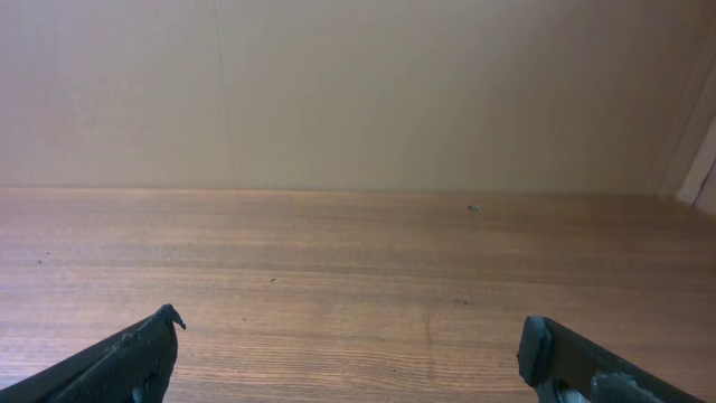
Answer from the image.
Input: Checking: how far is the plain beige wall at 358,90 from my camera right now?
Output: approx. 57.0 centimeters
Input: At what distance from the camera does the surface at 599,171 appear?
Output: approx. 61.5 centimeters
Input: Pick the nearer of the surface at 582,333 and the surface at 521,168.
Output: the surface at 582,333
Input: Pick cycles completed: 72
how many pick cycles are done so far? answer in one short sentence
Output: 72 pick cycles have been completed.
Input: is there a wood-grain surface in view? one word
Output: Yes
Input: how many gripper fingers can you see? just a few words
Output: Two gripper fingers.
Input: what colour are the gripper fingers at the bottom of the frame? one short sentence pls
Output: The gripper fingers are black.
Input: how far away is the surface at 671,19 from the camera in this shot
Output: approx. 51.2 centimeters
